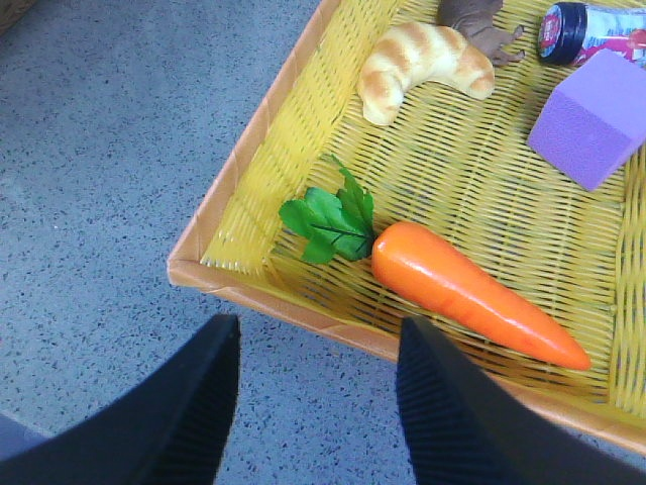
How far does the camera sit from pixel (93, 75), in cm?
38.9cm, roughly.
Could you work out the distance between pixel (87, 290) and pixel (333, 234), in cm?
About 15.8cm apart.
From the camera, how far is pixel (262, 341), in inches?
Roughly 11.9in.
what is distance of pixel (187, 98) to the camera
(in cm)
38.6cm.
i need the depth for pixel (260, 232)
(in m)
It's about 0.297m away.
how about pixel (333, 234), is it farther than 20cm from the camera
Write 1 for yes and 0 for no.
1
